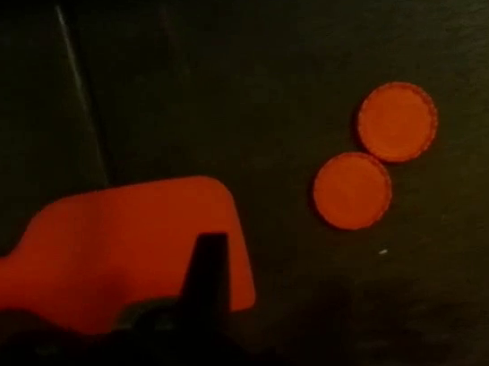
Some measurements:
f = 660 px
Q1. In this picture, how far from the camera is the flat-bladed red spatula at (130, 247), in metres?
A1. It's about 0.265 metres away.

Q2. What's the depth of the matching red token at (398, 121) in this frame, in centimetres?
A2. I'd estimate 26.2 centimetres.

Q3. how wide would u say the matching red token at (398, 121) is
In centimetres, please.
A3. Looks like 3.2 centimetres.

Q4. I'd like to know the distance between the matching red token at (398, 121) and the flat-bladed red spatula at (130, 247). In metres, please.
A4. They're about 0.119 metres apart.

